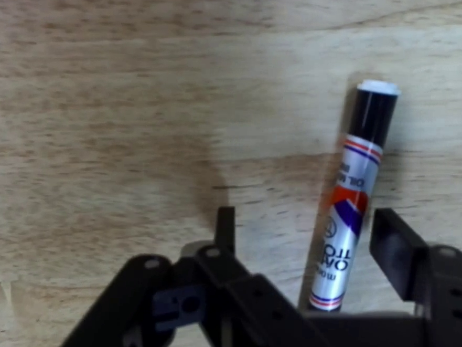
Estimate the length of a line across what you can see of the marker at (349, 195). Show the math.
Physical size ≈ 1.5 cm
Opposite edges: (333, 191), (368, 200)
Apparent size = √((368 - 333)² + (200 - 191)²) = 36 px
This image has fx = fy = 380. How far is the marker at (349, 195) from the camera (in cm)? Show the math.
Distance from the camera = focal length × physical size / apparent size = 380 × 1.5 / 36 = 15.8 cm
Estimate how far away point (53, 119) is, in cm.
15.7
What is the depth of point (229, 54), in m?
0.154
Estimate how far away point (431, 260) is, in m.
0.118
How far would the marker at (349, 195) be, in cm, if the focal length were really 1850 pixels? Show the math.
Distance from the camera = focal length × physical size / apparent size = 1850 × 1.5 / 36 = 77.1 cm
